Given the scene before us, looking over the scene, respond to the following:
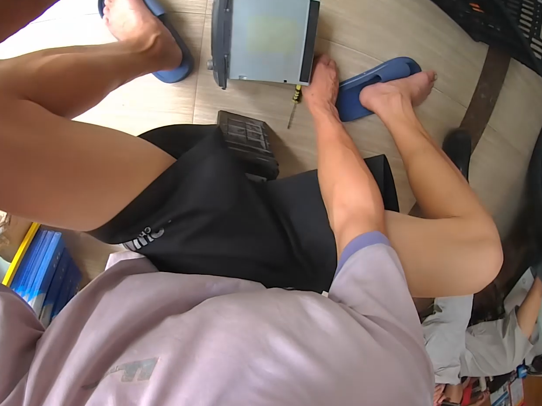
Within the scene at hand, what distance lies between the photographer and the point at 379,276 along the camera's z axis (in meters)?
0.268

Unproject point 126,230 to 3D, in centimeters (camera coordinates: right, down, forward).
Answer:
(-17.8, 3.5, 29.8)

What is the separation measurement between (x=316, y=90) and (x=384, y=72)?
18.9cm

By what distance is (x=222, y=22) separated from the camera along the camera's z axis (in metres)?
0.364

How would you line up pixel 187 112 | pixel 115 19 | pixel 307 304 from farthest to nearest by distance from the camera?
pixel 187 112 > pixel 115 19 > pixel 307 304

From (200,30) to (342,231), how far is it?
1.544 ft

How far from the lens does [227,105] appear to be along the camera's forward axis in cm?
58.8

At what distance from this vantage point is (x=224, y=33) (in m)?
0.378

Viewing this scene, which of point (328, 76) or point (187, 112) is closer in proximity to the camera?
point (328, 76)

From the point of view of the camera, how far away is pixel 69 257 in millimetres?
684

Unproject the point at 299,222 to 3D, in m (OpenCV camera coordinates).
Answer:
(0.049, 0.032, 0.449)

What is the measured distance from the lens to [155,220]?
0.306 m

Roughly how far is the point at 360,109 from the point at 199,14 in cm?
41.7

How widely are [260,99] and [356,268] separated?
451 millimetres

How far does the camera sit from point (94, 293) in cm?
20.6

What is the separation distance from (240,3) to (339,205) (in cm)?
35.9

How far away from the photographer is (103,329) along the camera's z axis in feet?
0.554

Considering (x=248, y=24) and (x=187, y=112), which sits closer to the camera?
(x=248, y=24)

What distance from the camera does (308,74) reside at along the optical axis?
0.463 m

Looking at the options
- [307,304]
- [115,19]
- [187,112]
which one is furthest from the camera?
[187,112]

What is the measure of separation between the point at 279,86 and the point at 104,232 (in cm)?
47.5

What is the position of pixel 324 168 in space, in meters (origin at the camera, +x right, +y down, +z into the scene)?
(0.086, -0.054, 0.416)
